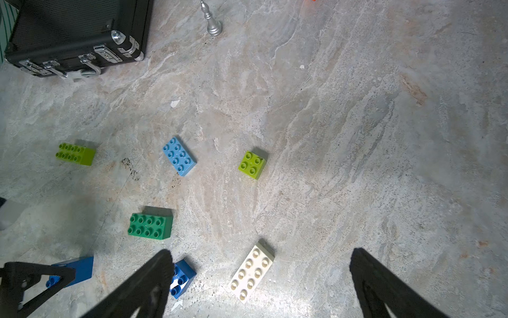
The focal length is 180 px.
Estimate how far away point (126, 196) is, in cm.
32.5
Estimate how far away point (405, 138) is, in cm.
25.9
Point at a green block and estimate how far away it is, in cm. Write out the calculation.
Position in the image: (71, 153)
Endpoints: (59, 150), (93, 158)
Size in pixels = √((93 - 59)² + (158 - 150)²) = 35 px
Real size ≈ 6.9 cm
Distance from the camera = focal length · real size / size in pixels = 180 · 6.9 / 35 = 35.5 cm
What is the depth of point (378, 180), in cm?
25.4
